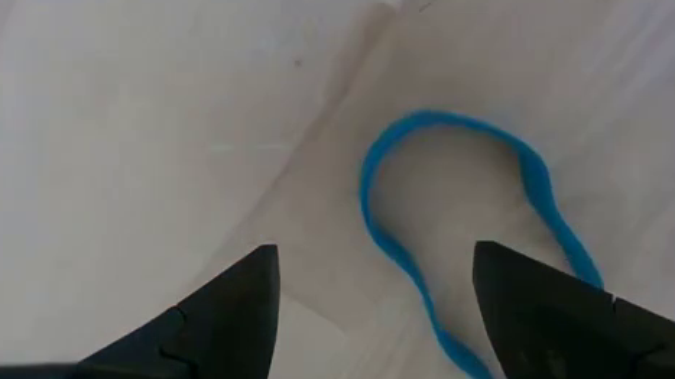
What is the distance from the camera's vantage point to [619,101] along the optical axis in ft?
0.438

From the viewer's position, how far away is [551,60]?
0.131 meters

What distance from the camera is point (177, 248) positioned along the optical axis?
148 millimetres

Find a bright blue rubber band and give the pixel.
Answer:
[444,243]

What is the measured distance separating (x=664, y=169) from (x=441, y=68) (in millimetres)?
74

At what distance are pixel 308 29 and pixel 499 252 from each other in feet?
0.254

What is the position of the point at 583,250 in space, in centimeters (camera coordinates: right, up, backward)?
(7.5, -1.9, -14.3)

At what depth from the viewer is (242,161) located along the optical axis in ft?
0.460

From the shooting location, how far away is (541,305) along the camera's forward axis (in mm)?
78

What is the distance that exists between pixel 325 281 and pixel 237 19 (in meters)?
0.083

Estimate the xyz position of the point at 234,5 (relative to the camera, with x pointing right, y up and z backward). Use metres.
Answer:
(-0.028, 0.051, -0.127)

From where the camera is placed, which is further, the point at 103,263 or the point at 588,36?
the point at 103,263

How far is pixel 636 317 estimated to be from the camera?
0.069 metres

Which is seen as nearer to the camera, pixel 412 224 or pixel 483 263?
pixel 483 263

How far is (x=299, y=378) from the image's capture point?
0.162 m

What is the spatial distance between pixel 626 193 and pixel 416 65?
7.5cm

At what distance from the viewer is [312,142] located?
0.138 m

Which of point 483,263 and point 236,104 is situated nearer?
point 483,263
